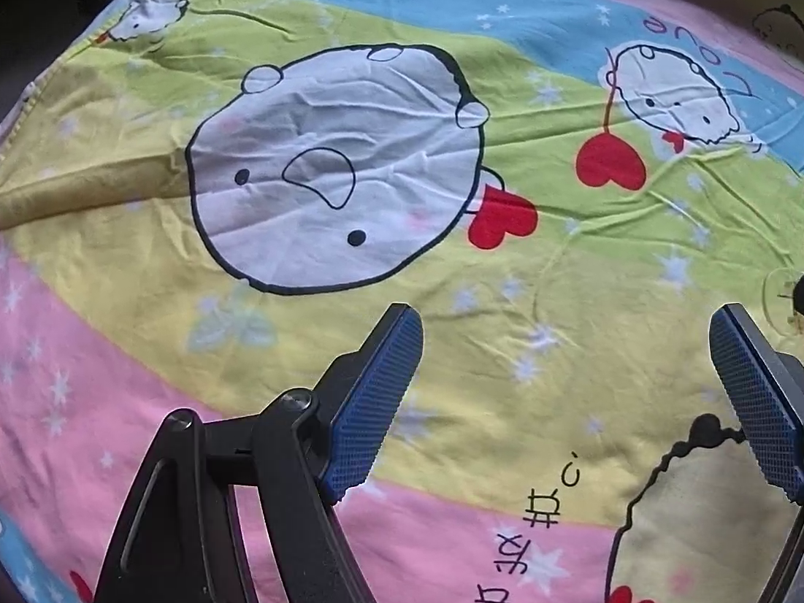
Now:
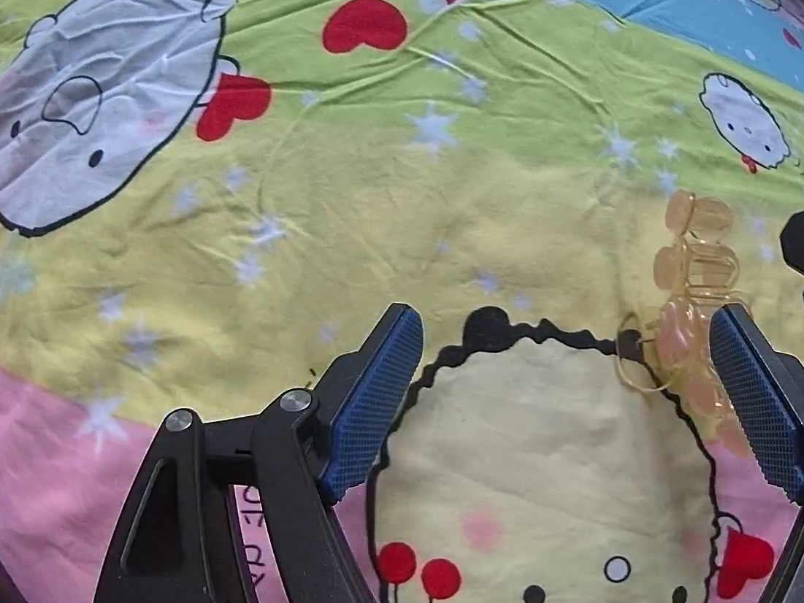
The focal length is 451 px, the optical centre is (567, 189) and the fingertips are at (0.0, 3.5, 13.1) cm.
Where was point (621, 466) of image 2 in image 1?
[777, 538]
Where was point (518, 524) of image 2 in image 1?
[704, 577]
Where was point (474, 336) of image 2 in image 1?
[696, 435]
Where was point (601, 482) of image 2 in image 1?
[763, 548]
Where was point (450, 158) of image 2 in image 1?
[689, 296]
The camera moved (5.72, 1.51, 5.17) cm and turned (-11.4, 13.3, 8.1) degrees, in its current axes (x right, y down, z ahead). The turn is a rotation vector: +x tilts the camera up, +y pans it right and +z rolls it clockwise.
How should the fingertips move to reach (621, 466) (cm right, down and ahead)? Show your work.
Match in image 1: (777, 538)
Lens distortion: too large to triangulate
Estimated depth ≈ 13.8 cm
Right of the camera ≈ 1.9 cm
Down from the camera ≈ 9.8 cm
Offset = (right, down, depth) − fingertips = (1.9, 9.8, 13.8) − (0.0, 3.5, 13.1) = (1.9, 6.3, 0.7) cm
Would closing now pinch that exact spot? no
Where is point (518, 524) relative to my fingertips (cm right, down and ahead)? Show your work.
Match in image 1: (704, 577)
Lens distortion: too large to triangulate
Estimated depth ≈ 11.4 cm
Right of the camera ≈ -1.6 cm
Down from the camera ≈ 10.7 cm
Offset = (right, down, depth) − fingertips = (-1.6, 10.7, 11.4) − (0.0, 3.5, 13.1) = (-1.6, 7.2, -1.7) cm
Would closing now pinch that exact spot? no
